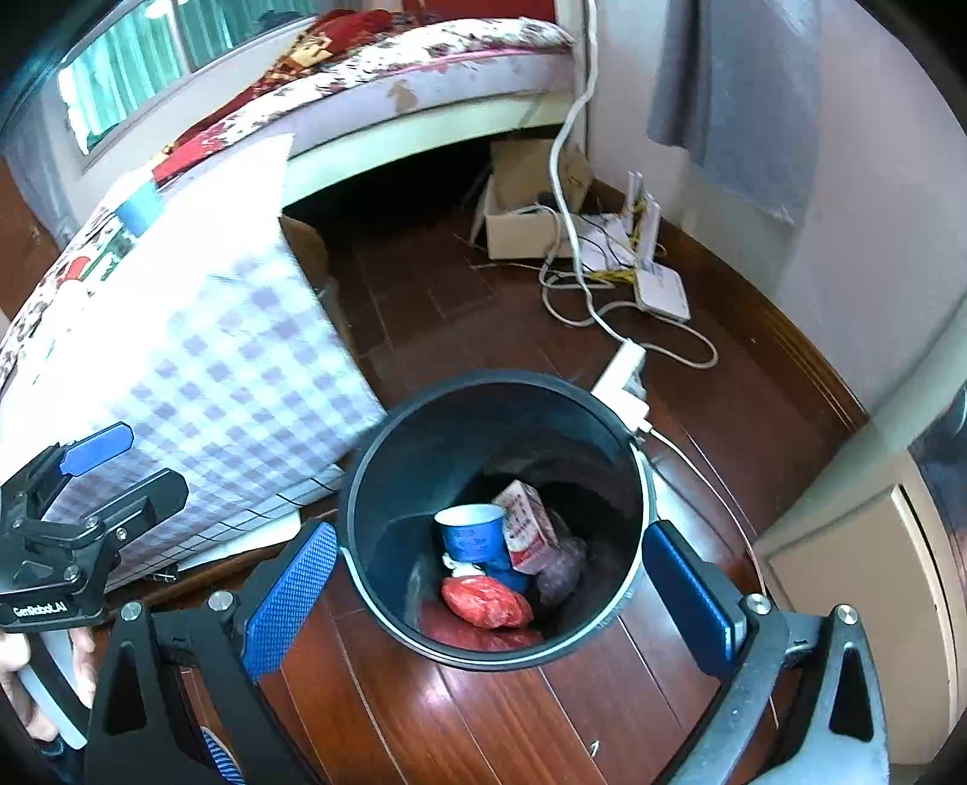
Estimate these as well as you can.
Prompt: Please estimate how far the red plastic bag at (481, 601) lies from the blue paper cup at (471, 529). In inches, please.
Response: 3 inches

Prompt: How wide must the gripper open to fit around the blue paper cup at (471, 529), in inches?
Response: 3 inches

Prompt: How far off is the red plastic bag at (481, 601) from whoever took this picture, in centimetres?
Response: 35 centimetres

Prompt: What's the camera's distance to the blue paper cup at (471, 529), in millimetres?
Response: 408 millimetres

